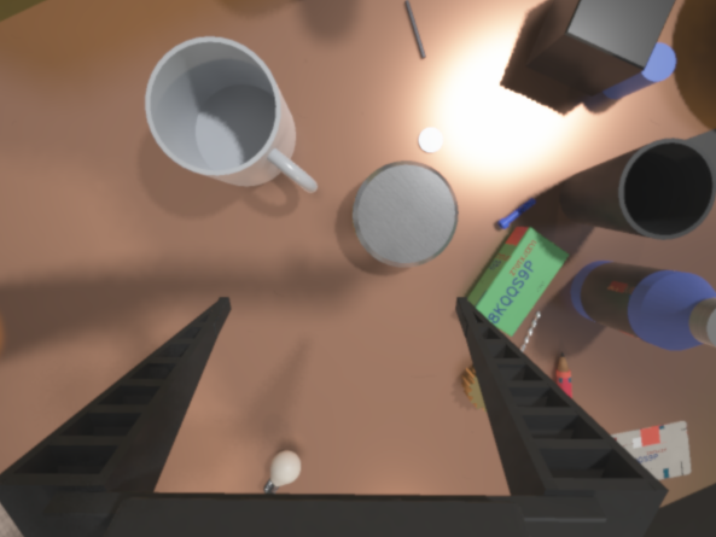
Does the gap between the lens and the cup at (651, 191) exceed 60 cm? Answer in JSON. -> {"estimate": false}
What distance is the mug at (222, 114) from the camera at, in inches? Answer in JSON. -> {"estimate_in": 13.3}
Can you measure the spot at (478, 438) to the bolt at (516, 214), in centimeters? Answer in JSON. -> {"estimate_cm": 20.9}
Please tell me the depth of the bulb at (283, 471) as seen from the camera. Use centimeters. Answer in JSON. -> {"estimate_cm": 35.4}
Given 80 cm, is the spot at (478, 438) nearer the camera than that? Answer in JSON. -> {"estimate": true}
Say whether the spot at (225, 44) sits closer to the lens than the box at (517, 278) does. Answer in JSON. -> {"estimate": true}
